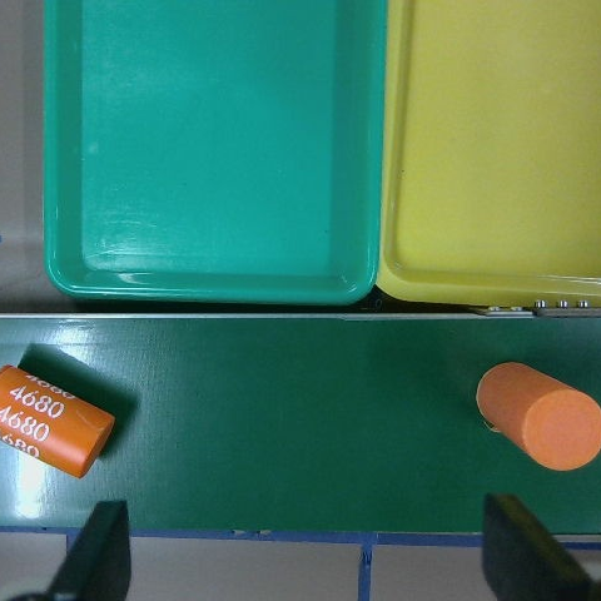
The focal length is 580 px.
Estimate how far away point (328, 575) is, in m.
0.473
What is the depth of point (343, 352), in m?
0.393
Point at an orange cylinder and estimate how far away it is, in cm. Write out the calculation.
Position in the image: (21, 410)
Edges: (26, 451), (58, 387)
Apparent size = sqrt((58 - 26)^2 + (451 - 387)^2) = 72 px
True size ≈ 4.5 cm
Distance from the camera = focal length * true size / apparent size = 580 * 4.5 / 72 = 36.2 cm
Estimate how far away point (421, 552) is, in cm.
46.8
